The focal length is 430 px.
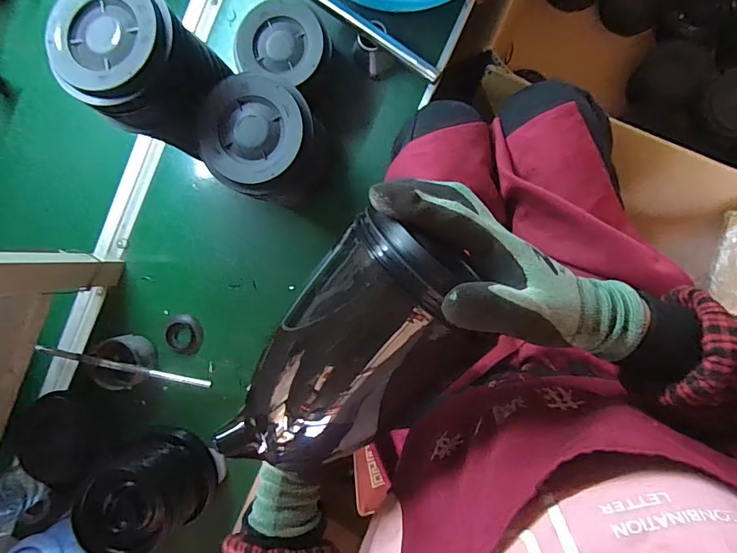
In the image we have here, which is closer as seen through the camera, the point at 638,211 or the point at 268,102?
the point at 268,102

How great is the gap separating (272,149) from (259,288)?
26.0 cm

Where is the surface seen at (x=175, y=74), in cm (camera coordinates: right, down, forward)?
(-18.3, -19.2, 41.2)

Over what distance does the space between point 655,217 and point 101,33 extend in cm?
77.9

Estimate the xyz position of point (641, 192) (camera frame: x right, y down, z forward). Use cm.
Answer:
(43.8, -13.5, 69.6)

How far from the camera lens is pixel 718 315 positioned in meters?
0.271

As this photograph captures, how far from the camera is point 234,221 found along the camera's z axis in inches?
24.76

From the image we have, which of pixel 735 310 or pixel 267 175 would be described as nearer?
pixel 267 175

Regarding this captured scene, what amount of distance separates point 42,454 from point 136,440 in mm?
123

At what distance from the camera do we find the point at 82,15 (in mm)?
384

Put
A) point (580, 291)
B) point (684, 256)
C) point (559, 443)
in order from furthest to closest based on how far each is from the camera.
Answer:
1. point (684, 256)
2. point (580, 291)
3. point (559, 443)

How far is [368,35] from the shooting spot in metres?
0.525

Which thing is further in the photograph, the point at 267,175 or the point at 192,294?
the point at 192,294

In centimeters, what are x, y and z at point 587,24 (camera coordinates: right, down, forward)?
(45.8, -52.7, 90.9)

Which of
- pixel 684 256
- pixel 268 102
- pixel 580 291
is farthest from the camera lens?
pixel 684 256

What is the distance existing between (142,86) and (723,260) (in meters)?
0.775

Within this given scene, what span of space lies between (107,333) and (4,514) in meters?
0.257

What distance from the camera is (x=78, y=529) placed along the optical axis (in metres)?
0.533

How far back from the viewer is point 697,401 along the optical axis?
0.271 metres

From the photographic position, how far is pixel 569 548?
201 mm

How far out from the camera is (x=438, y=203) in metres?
0.262

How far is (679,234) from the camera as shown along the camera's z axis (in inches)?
27.14

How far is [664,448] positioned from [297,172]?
1.703ft
